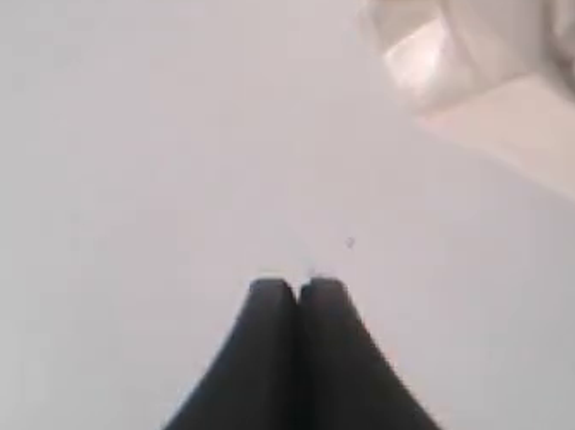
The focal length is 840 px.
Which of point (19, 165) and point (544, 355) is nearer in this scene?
point (544, 355)

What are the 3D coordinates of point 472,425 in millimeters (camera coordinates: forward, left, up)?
(294, -62, -69)

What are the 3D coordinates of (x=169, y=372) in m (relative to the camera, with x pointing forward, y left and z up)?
(0.342, 0.046, -0.061)

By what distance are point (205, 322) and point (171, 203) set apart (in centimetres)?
5.2

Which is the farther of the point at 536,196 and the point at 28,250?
the point at 28,250

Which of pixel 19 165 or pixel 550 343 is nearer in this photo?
pixel 550 343

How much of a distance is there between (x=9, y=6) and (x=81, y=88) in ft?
0.23

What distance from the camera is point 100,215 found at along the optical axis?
0.37 m

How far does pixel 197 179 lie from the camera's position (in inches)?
13.97

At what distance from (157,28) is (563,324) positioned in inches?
8.39

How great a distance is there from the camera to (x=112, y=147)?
1.231 feet

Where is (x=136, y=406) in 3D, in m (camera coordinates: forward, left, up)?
(0.345, 0.059, -0.074)

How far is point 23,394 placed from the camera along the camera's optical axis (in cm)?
36.7

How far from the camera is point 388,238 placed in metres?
0.32

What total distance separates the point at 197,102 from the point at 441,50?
0.11 metres

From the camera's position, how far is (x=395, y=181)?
321mm

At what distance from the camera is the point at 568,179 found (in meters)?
0.29

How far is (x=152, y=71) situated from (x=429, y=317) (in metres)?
0.17

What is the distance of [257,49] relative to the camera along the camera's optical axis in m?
0.36

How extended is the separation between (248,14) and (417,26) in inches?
3.10

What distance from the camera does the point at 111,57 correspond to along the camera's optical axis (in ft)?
1.27
